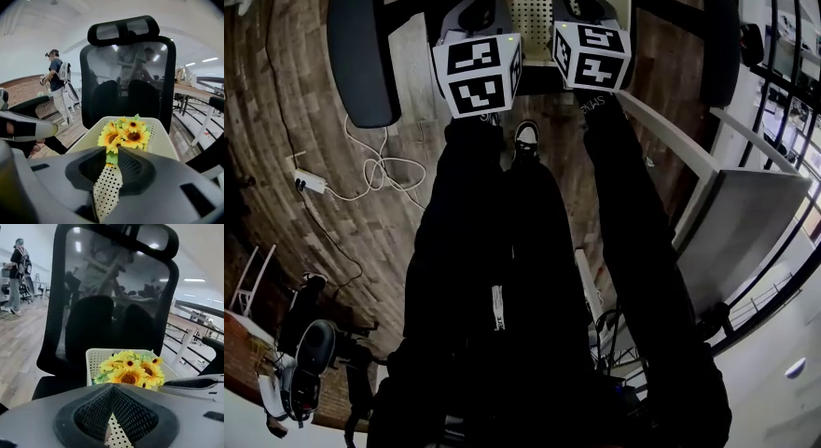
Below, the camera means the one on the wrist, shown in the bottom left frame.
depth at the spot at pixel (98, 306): 314 mm
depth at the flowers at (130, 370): 223 mm
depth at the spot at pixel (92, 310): 310 mm
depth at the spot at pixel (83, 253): 258 mm
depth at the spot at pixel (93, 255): 271 mm
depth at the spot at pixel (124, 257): 309 mm
